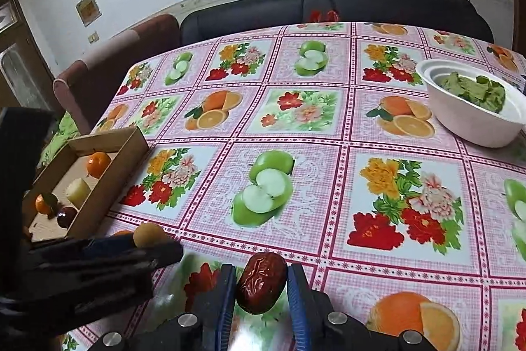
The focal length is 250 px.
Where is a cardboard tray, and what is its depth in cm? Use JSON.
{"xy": [125, 146], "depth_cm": 27.3}
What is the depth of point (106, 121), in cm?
42.4
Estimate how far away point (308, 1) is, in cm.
97.7
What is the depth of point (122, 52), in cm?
112.0
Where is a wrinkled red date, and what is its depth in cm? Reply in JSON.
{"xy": [260, 286], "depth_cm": 11.0}
